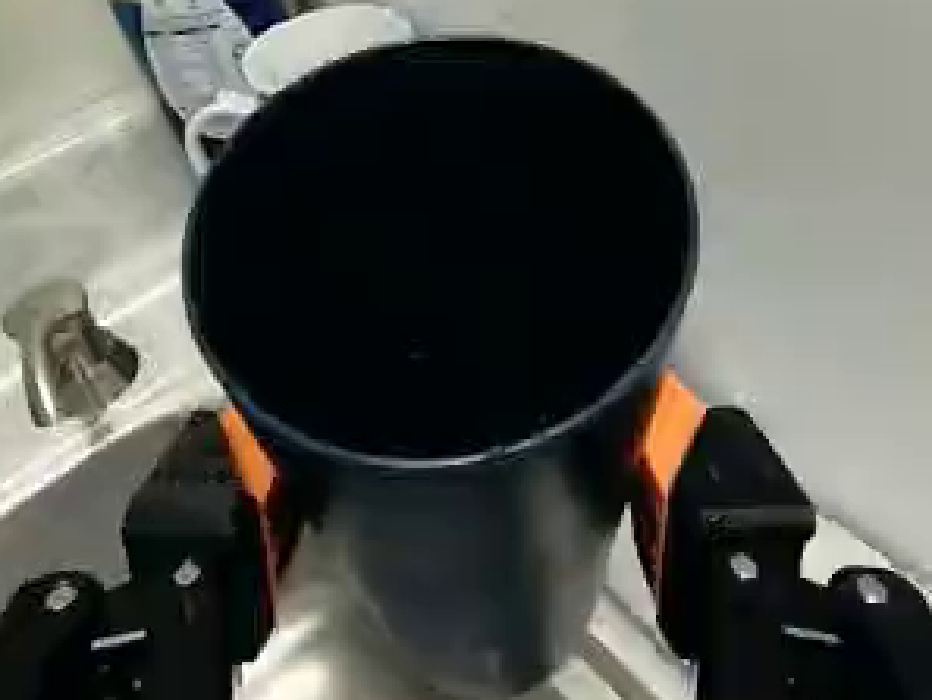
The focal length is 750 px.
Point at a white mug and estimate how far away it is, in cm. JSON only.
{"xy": [315, 39], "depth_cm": 39.5}
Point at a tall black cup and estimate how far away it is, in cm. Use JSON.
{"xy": [440, 246], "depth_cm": 17.2}
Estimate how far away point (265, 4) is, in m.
0.408
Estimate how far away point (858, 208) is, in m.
0.243
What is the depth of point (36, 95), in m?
0.439
